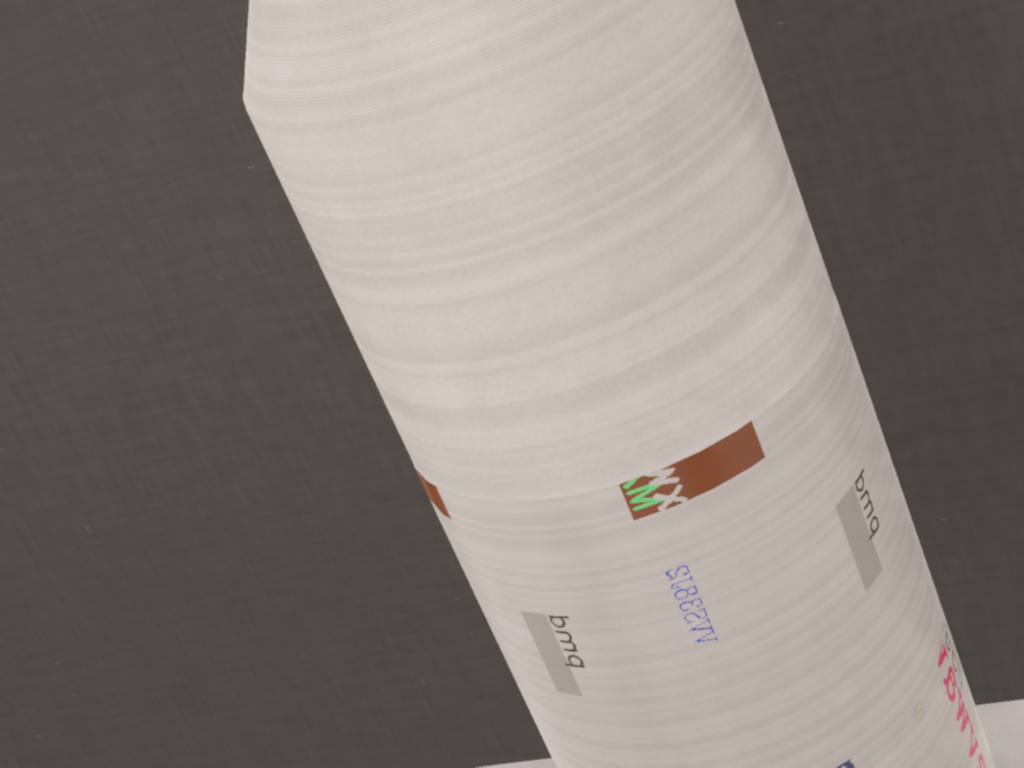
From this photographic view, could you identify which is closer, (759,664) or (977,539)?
(759,664)

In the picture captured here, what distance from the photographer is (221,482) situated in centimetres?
70.1

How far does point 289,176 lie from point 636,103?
63 millimetres

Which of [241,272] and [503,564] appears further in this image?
[241,272]

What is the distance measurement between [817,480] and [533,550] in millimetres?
53

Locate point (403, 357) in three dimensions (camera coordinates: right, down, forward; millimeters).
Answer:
(-19, -5, 343)

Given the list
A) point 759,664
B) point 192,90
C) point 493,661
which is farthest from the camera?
point 493,661

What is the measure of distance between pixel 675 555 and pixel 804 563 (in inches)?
1.02

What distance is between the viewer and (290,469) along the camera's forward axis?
690mm

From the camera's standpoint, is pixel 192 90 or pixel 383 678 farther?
pixel 383 678

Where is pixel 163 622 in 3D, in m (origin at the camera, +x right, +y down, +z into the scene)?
(-0.134, 0.092, 0.746)

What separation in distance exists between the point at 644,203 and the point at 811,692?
4.10 inches

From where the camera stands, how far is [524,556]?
356 mm

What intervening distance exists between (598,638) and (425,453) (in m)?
0.047

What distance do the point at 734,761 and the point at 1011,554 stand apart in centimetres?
29.2

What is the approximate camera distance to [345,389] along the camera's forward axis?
26.17 inches

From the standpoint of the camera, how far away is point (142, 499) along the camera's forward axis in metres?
0.715

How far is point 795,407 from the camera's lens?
13.70 inches

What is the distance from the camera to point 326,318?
651mm

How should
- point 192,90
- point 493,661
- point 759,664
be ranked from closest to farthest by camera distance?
point 759,664 → point 192,90 → point 493,661

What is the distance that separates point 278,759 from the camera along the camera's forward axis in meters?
0.772

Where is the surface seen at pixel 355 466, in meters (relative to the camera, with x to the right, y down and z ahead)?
(-0.055, 0.029, 0.682)

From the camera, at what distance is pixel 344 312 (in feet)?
1.170
